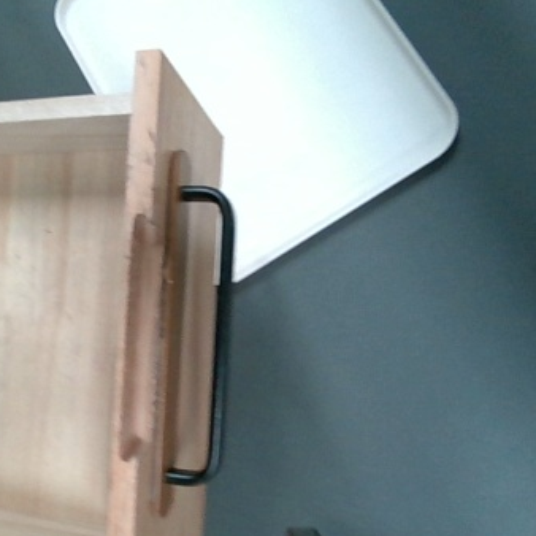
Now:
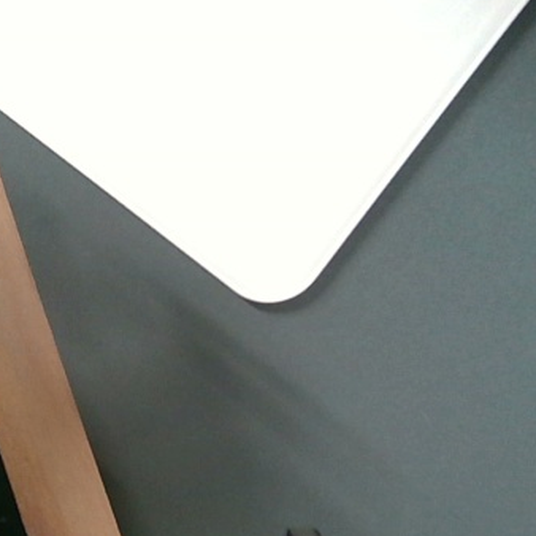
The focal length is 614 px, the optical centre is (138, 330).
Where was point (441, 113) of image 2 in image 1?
[342, 217]
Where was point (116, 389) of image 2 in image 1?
hidden
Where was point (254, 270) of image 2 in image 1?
hidden
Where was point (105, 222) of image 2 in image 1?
hidden
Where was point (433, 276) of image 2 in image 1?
[302, 306]
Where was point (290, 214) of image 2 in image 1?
[241, 239]
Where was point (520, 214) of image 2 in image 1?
[358, 290]
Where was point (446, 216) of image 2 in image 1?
[322, 275]
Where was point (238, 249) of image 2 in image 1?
hidden
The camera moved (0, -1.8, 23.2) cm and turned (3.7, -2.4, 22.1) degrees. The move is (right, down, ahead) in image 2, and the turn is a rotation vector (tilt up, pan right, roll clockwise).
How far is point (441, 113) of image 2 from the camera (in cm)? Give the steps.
Same point in image 1: (342, 217)
Lens distortion: small
Corrected for the turn = (342, 217) rotated by (-3.7, 2.4, -22.1) degrees = (317, 182)
Shift in x = 317 - 441 = -124 px
Pixels from centre = 317 - 138 = 179 px
Depth = (focal length * move right - pixels from centre * move ahead) / shift = (614 * 0 - 179 * 23.2) / (-124) = (0 - 4152.8) / (-124) = -4152.8 / (-124) = 33.5 cm
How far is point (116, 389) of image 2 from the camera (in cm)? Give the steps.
Same point in image 1: hidden, so can't triangulate
Depth ≈ 43.1 cm
